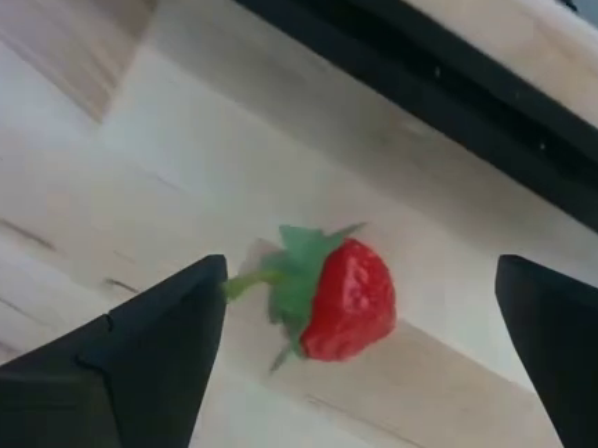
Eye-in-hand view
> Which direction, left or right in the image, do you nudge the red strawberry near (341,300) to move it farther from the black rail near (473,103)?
left
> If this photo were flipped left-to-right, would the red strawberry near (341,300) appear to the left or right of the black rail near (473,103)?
right
